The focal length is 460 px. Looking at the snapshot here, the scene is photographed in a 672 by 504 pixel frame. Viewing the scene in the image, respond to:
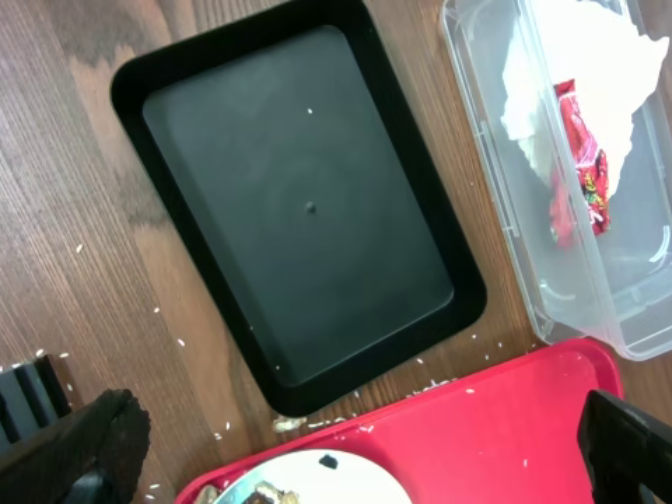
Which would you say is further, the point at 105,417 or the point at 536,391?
the point at 536,391

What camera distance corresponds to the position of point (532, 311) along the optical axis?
397 millimetres

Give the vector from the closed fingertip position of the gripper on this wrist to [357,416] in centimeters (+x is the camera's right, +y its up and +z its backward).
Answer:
(1.4, -10.2, -28.0)

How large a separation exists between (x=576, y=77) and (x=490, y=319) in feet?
0.702

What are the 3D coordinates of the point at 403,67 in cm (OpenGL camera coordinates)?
(5.6, 15.0, -36.7)

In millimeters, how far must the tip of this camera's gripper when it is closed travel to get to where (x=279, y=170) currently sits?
280

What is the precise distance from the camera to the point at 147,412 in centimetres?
34.8

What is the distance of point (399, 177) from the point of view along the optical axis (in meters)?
0.370

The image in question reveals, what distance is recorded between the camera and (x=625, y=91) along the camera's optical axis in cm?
37.3

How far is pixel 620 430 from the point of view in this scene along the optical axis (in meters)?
0.077

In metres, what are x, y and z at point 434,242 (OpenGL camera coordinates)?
(0.083, 0.008, -0.378)

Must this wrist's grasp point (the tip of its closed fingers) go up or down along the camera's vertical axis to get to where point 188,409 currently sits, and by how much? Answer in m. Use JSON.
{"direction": "down", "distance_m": 0.086}

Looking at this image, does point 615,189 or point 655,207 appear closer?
point 615,189

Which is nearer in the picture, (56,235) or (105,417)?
(105,417)

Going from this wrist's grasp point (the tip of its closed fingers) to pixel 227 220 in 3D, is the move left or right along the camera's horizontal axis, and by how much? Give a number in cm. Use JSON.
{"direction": "left", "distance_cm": 8.6}

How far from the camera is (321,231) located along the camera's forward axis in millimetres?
361

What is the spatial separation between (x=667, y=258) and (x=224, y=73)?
1.409 ft

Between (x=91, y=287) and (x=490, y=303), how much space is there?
1.040 ft

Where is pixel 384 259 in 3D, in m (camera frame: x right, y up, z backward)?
(0.040, -0.006, -0.372)

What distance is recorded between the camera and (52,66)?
323 mm

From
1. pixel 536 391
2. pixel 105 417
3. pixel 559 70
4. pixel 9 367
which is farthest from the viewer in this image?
pixel 536 391

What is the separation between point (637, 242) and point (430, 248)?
0.206 m

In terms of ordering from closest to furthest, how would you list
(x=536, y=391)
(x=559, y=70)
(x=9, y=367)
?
(x=9, y=367)
(x=559, y=70)
(x=536, y=391)

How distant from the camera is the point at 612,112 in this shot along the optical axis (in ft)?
1.206

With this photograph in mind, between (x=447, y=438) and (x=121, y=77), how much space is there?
0.374 m

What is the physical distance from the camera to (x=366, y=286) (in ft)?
1.215

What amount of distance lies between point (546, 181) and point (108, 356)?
1.214 feet
